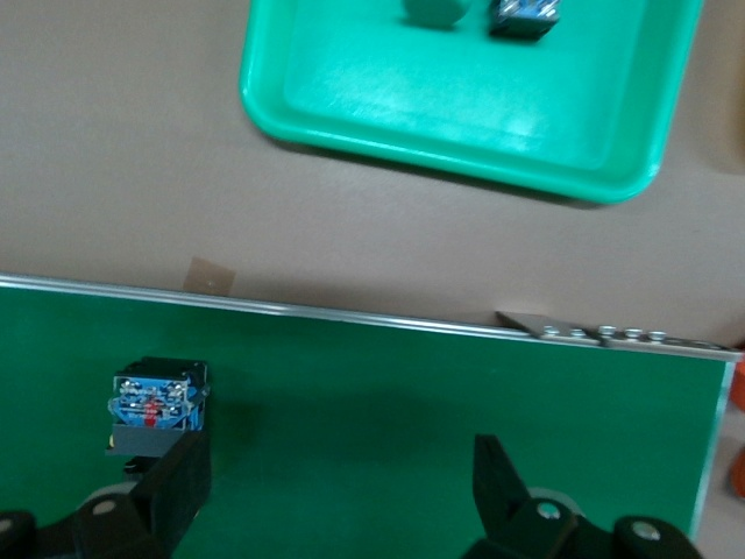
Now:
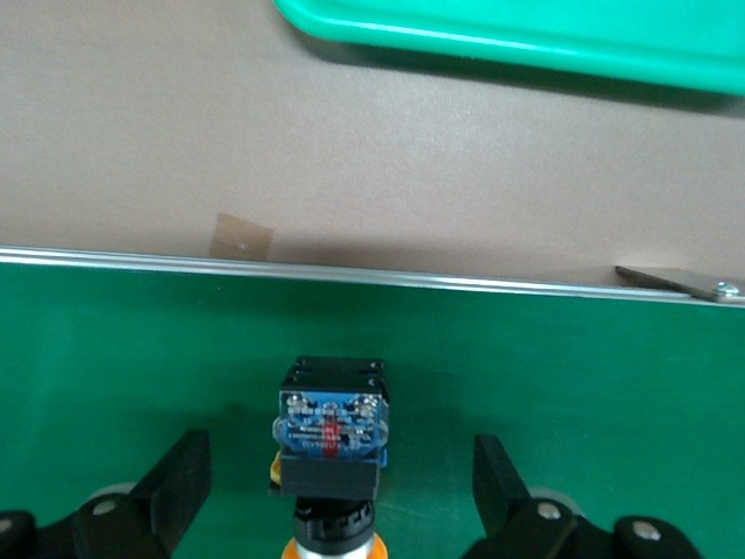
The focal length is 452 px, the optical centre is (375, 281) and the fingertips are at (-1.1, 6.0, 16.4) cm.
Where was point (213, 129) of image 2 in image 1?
[193, 194]
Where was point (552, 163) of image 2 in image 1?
[448, 233]
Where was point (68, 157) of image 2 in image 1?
[74, 207]
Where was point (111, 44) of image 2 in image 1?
[119, 126]
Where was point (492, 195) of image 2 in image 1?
[404, 253]
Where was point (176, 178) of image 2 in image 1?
[161, 228]
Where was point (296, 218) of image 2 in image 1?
[254, 264]
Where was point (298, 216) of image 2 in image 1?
[256, 262]
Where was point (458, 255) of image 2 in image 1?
[377, 297]
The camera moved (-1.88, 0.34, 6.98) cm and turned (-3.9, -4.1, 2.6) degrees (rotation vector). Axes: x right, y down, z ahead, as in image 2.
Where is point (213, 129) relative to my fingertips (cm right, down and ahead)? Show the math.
In image 1: (193, 194)
Lens distortion: small
Corrected for the turn = (193, 194) rotated by (3.9, 4.1, -2.6) degrees = (223, 172)
Shift in y = 172 - 129 = 43 px
Pixels from centre = 172 - 281 = -109 px
Depth = (focal length * move down - pixels from centre * move ahead) / shift = (452 * 0.34 - (-109) * 6.98) / 43 = (153.68 - (-760.82)) / 43 = 914.5 / 43 = 21.3 cm
Right of the camera = (x - centre x) * depth / focal length = (213 - 375) * 21.3 / 452 = -7.6 cm
Down from the camera = (y - centre y) * depth / focal length = (129 - 281) * 21.3 / 452 = -7.2 cm
From the fingertips = (right, down, depth) - fingertips = (-7.6, -7.2, 21.3) - (-1.1, 6.0, 16.4) = (-6.5, -13.2, 4.9) cm
Between the fingers? no
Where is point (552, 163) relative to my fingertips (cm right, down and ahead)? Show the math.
In image 1: (448, 233)
Lens distortion: small
Corrected for the turn = (448, 233) rotated by (3.9, 4.1, -2.6) degrees = (480, 197)
Shift in x = 480 - 552 = -72 px
Pixels from centre = 480 - 375 = 105 px
Depth = (focal length * move right - pixels from centre * move ahead) / shift = (452 * (-1.88) - 105 * 6.98) / (-72) = (-849.76 - 732.9) / (-72) = -1582.66 / (-72) = 22.0 cm
Right of the camera = (x - centre x) * depth / focal length = (552 - 375) * 22.0 / 452 = 8.6 cm
Down from the camera = (y - centre y) * depth / focal length = (163 - 281) * 22.0 / 452 = -5.7 cm
From the fingertips = (right, down, depth) - fingertips = (8.6, -5.7, 22.0) - (-1.1, 6.0, 16.4) = (9.7, -11.7, 5.6) cm
Between the fingers? no
